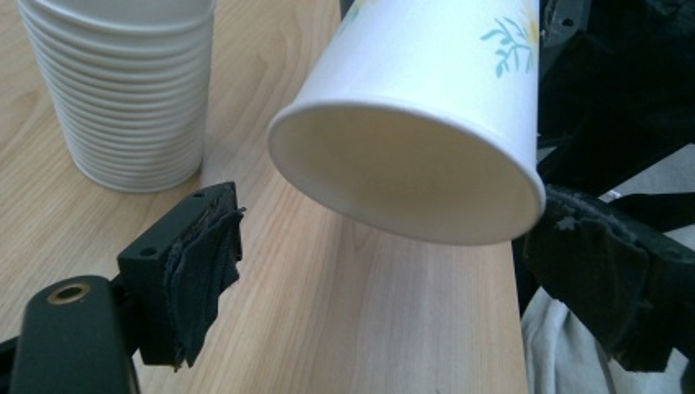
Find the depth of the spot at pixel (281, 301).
It's about 197 millimetres away.
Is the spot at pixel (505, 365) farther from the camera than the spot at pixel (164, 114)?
yes
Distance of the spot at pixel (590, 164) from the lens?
About 417 millimetres.
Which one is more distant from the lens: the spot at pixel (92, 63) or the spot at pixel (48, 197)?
It would be the spot at pixel (48, 197).
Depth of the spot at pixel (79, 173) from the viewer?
About 199 millimetres from the camera.
